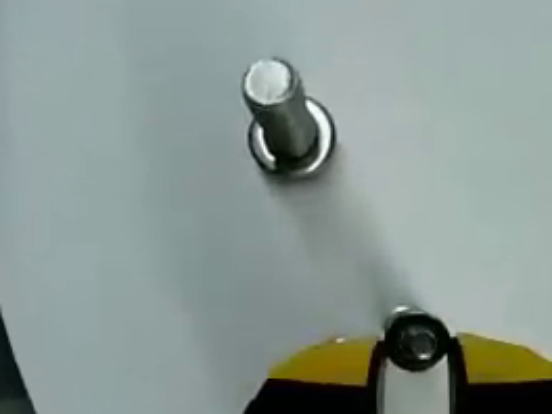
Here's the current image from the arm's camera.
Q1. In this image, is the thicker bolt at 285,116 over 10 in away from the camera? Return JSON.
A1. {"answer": false}

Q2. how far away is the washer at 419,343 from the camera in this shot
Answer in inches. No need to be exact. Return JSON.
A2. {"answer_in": 5}

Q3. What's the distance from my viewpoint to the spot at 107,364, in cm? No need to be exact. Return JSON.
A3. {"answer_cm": 20}

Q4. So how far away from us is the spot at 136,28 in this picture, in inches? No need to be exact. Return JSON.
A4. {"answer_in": 9}

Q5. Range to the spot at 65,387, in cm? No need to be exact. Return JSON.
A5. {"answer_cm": 20}

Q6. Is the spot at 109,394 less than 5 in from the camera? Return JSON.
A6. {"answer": false}

